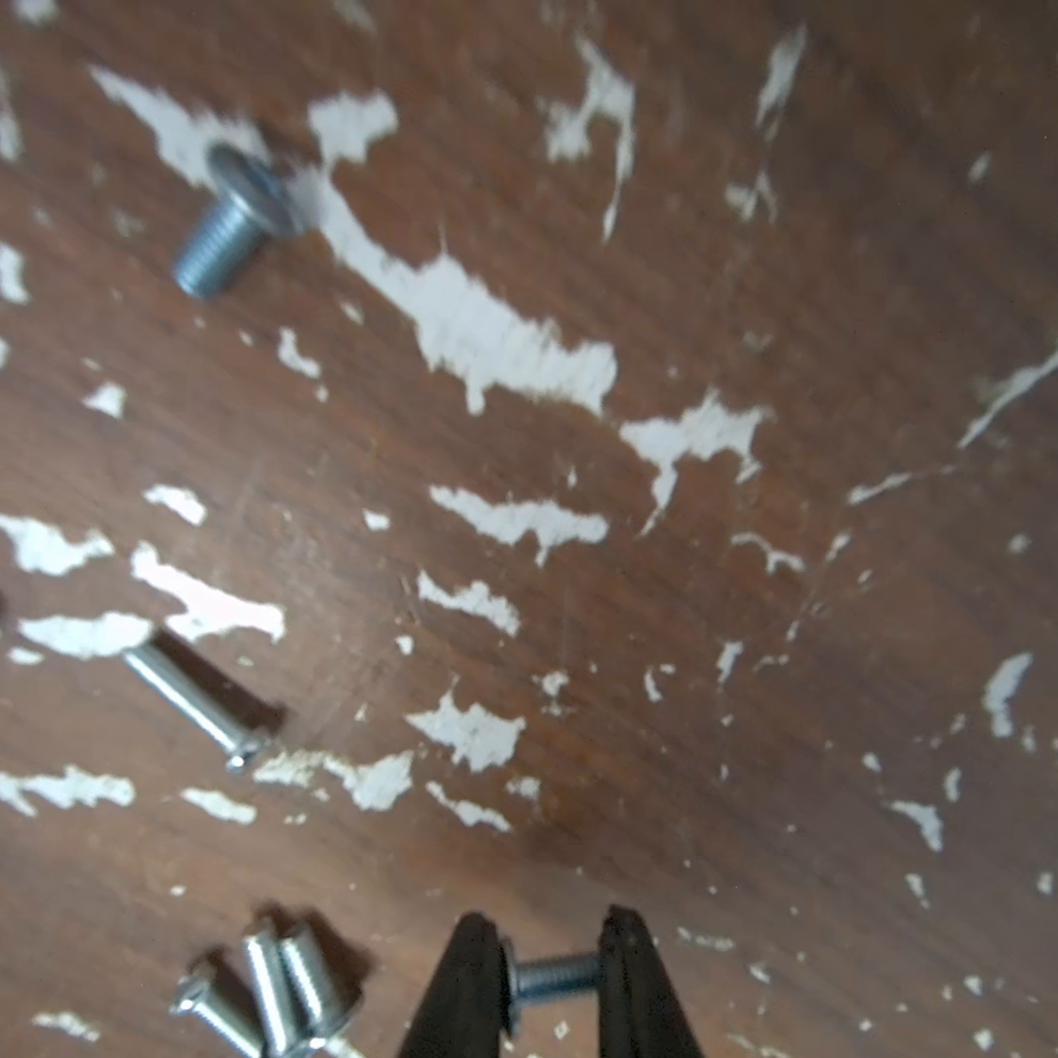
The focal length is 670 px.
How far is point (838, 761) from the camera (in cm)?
10.1
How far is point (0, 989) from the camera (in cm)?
11.2
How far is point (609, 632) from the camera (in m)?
0.095
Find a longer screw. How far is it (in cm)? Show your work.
Location: (162, 675)
Endpoints: (142, 643), (252, 756)
Apparent span = √((252 − 142)² + (756 − 643)²) = 158 px
Actual span ≈ 2.1 cm
Depth = focal length × actual span / apparent span = 670 × 2.1 / 158 = 8.9 cm
